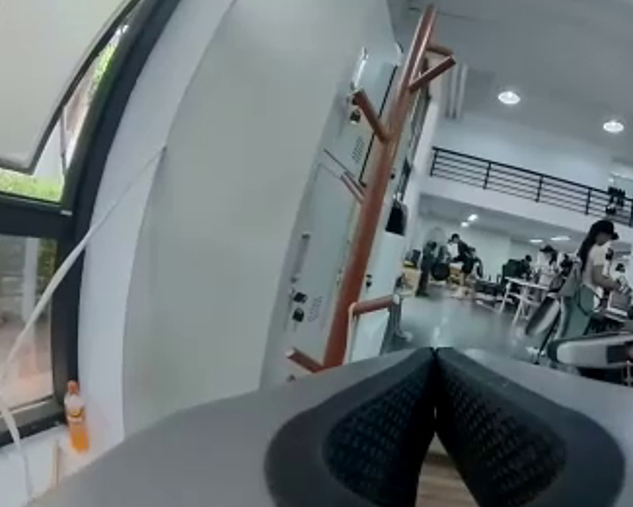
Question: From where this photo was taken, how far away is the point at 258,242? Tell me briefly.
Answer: Measured from the camera, the point at 258,242 is 25.7 in away.

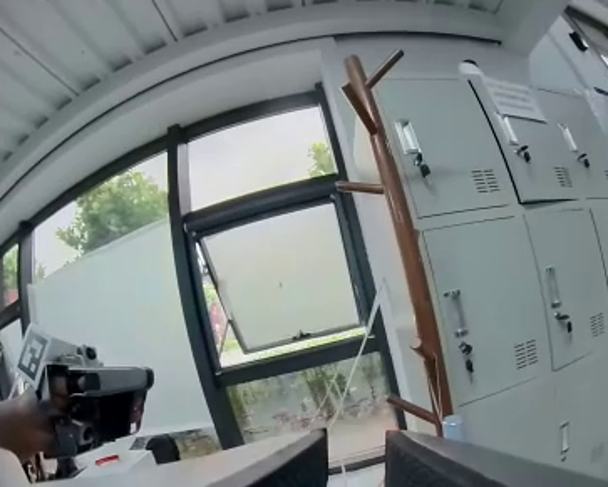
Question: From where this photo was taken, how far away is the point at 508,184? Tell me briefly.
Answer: Measured from the camera, the point at 508,184 is 22.0 in away.

